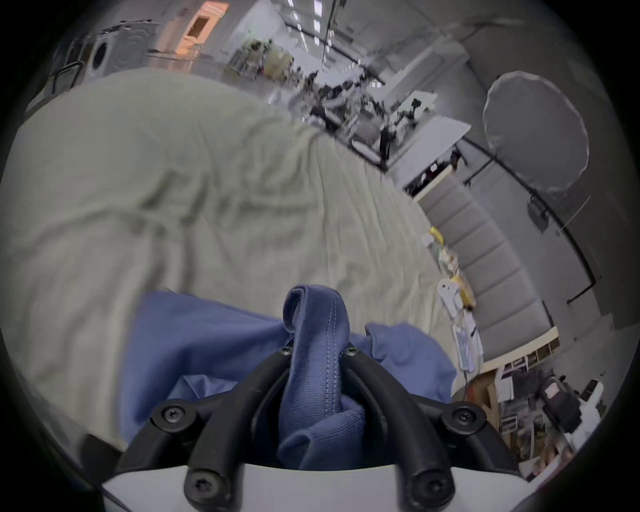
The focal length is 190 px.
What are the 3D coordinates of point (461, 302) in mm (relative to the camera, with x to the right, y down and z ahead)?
(551, 180, 595)

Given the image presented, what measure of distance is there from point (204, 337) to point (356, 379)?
106 mm

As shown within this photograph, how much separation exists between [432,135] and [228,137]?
3.456 metres

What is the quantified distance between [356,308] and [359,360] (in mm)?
193

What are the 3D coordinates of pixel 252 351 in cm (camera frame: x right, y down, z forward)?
(-5.2, 7.2, 12.7)

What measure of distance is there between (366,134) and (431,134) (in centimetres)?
213.4

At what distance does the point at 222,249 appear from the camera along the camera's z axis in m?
0.194

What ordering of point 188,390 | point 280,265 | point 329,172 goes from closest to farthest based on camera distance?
point 188,390, point 280,265, point 329,172

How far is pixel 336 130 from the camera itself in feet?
10.910

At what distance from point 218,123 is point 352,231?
1.339 feet

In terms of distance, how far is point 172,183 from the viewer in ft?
0.616

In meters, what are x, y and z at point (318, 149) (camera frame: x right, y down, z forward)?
(-0.008, -0.376, 0.597)

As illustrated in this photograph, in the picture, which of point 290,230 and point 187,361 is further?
point 290,230

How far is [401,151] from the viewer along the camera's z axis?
310.2 centimetres

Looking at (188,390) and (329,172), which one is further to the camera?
(329,172)

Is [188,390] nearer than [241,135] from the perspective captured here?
Yes

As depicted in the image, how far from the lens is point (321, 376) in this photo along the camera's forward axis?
7.8cm

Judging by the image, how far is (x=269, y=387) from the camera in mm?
66

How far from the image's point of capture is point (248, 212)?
9.74 inches

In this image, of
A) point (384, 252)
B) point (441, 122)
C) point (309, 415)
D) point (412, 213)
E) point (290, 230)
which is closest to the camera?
point (309, 415)

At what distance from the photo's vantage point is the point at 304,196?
14.08 inches

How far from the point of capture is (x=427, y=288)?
0.494 meters

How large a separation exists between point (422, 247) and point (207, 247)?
0.712 meters
